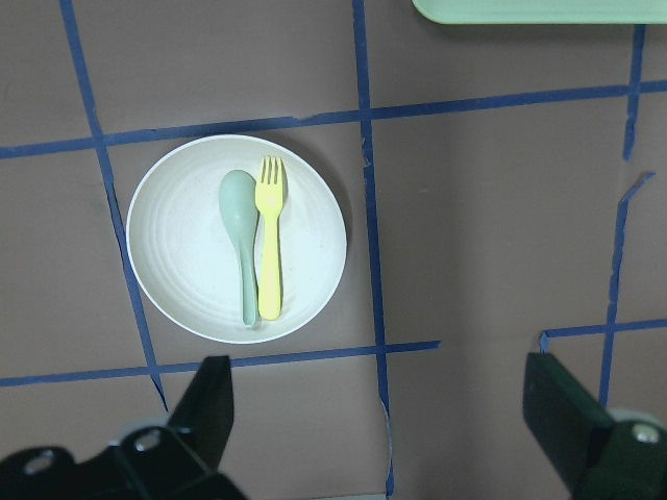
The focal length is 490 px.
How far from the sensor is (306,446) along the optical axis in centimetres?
54.0

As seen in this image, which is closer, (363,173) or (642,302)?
(363,173)

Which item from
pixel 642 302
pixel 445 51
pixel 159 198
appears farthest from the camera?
pixel 642 302

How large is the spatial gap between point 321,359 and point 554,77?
0.347 metres

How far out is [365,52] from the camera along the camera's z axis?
1.360ft

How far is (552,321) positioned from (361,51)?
0.325 m

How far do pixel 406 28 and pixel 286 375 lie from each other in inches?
13.91

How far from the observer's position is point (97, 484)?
0.309 ft

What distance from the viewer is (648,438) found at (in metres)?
0.096

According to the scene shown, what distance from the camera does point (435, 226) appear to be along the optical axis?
1.524 ft

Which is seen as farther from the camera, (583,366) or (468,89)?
(583,366)

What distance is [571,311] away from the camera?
19.51 inches

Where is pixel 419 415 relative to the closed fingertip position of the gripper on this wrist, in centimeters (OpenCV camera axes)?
(7.3, 14.3, 37.1)

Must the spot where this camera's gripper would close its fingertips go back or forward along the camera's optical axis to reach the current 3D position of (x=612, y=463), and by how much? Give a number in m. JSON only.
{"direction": "back", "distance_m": 0.070}

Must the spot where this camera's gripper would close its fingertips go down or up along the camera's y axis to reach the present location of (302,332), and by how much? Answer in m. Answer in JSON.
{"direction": "down", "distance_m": 0.048}

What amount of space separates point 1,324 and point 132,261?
170mm

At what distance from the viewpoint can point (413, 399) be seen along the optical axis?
524mm

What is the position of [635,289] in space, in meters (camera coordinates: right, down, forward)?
(0.295, 0.041, 0.490)

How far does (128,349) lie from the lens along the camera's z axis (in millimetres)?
498

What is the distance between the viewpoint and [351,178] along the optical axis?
1.475 feet

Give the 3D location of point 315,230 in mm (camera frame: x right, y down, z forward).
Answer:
(-25, -17, 460)

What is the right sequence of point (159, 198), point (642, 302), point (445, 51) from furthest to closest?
point (642, 302) > point (159, 198) > point (445, 51)

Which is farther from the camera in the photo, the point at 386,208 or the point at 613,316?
the point at 613,316

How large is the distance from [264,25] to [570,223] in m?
0.332

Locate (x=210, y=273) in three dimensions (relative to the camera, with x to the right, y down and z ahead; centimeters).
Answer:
(-12.8, 2.4, 47.4)

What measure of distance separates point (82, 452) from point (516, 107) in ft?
1.878

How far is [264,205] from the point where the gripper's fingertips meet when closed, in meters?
0.298
